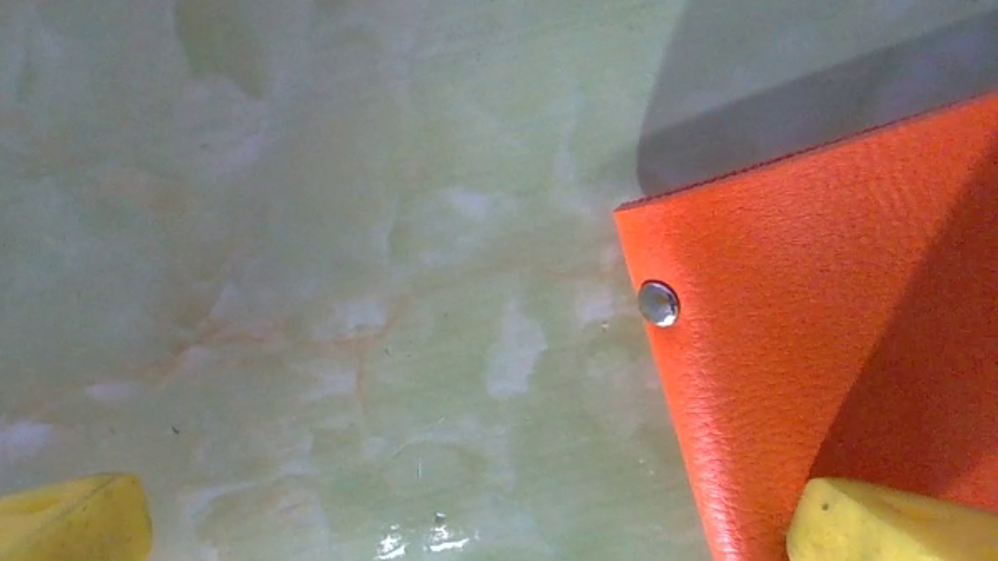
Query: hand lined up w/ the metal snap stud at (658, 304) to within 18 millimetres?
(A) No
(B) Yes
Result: A
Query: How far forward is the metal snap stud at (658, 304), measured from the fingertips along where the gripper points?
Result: 8 millimetres
